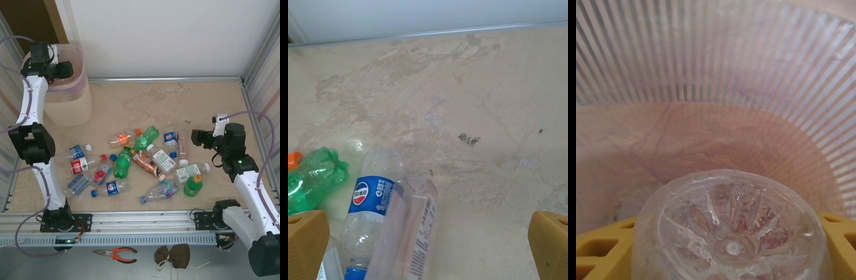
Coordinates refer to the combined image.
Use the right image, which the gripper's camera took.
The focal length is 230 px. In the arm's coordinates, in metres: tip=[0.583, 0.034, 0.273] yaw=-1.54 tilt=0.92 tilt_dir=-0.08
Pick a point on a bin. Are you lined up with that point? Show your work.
Bin: at (715, 70)
Spot straight below the gripper: (726, 221)
Error right in the image ~ -0.006 m
Error up in the image ~ 0.084 m
Image right, in the arm's axes = (cos(yaw), sin(yaw)) = (cos(-1.54), sin(-1.54)) = (0.031, -1.000)
Image up, in the arm's axes = (-sin(yaw), cos(yaw)) = (1.000, 0.031)
Move = error right * image right + error up * image up = -0.006 * (0.031, -1.000) + 0.084 * (1.000, 0.031) = (0.084, 0.009) m
New position = tip + move = (0.583, 0.034) + (0.084, 0.009) = (0.667, 0.043) m
Distance to move = sqrt(0.084**2 + 0.009**2) = 0.084 m
Lined up (within 0.02 m)? 0.084 >= 0.02, so no
